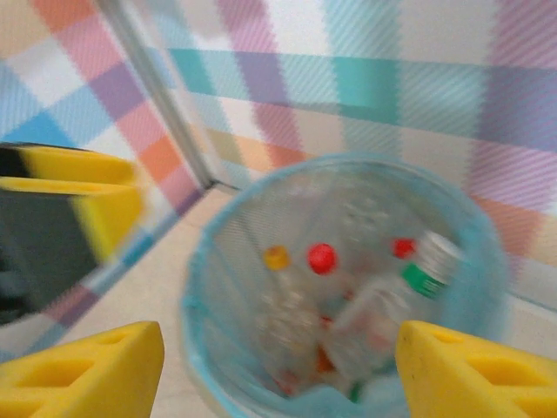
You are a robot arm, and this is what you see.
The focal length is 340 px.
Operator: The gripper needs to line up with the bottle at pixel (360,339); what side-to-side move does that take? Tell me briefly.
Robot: Close to 0.083 m right.
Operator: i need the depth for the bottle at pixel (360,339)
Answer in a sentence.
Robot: The bottle at pixel (360,339) sits about 0.337 m away.
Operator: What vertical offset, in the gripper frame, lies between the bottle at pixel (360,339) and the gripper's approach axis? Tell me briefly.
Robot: 0.190 m down in the tool frame.
